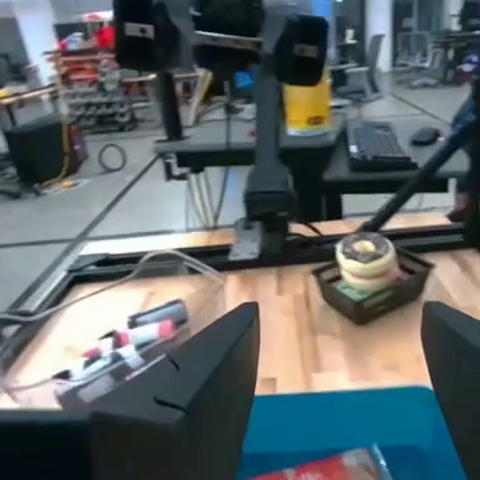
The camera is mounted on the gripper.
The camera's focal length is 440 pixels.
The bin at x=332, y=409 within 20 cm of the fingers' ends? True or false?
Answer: False
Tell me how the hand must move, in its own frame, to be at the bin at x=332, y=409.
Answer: Right 1.7 cm, down 23.8 cm, forward 24.1 cm
